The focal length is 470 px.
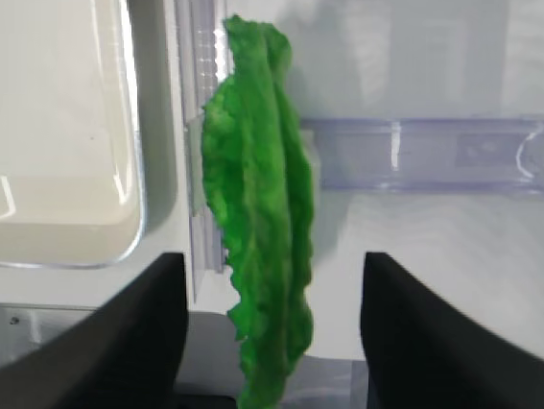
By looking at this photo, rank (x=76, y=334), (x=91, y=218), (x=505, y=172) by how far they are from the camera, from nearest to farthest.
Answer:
1. (x=76, y=334)
2. (x=505, y=172)
3. (x=91, y=218)

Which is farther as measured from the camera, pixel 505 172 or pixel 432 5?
pixel 505 172

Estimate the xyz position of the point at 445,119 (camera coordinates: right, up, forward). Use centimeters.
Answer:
(7.7, 3.8, 20.6)

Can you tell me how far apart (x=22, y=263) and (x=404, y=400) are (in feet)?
0.641

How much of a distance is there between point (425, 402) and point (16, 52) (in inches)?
8.37

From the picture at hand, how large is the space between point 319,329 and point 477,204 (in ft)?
0.335

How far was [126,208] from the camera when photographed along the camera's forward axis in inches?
9.13

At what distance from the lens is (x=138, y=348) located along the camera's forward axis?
0.084 m

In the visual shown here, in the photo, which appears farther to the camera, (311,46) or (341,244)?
(341,244)

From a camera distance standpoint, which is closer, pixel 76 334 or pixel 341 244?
pixel 76 334

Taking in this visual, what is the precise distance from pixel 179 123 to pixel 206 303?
10.0cm

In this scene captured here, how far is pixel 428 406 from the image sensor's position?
78 millimetres

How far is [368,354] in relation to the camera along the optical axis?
11.5 cm

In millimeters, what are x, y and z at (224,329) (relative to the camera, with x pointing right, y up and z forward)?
(-26, -69, 262)

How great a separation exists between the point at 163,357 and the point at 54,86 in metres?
0.158

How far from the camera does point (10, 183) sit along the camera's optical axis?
9.06 inches

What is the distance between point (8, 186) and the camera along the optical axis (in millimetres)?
231

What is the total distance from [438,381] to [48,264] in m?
0.200

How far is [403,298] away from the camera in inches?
3.69

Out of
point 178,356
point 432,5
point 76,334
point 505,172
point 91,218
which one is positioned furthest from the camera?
point 91,218

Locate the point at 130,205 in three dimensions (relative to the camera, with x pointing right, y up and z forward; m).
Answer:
(-0.069, -0.001, 0.231)

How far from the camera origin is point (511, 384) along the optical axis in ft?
0.209

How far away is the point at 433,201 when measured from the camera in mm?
220
